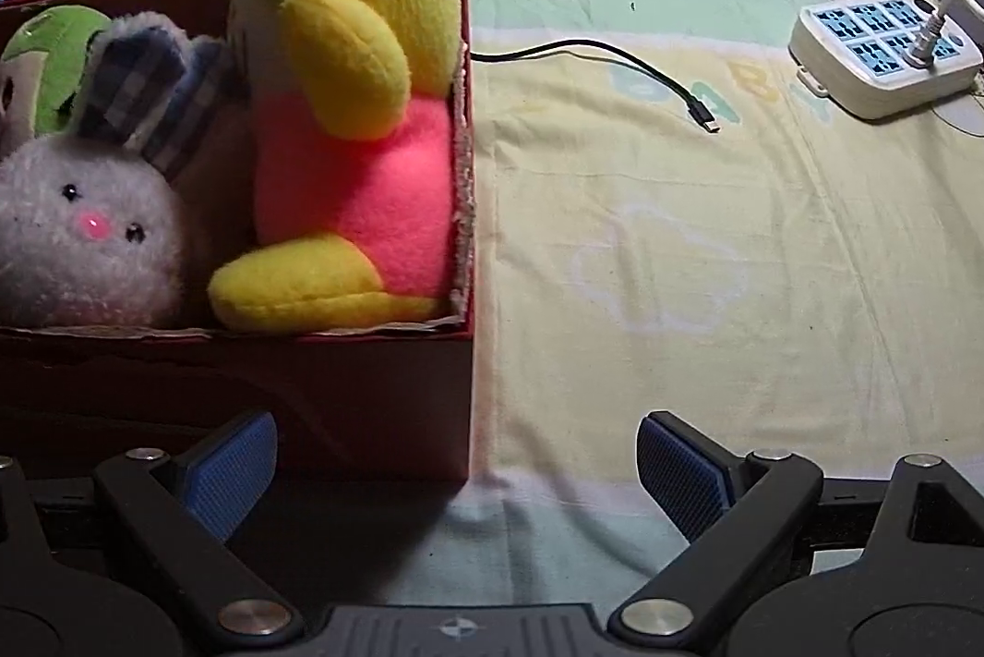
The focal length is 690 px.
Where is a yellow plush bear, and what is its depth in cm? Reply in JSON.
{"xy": [346, 6], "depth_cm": 17.5}
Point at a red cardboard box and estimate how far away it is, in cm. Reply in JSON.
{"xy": [381, 402], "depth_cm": 21.4}
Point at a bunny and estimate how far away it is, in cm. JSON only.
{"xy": [79, 231], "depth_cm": 18.3}
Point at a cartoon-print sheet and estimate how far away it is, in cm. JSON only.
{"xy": [818, 281], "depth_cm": 34.5}
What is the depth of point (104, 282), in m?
0.186
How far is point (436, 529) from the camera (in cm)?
27.1
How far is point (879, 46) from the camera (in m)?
0.423
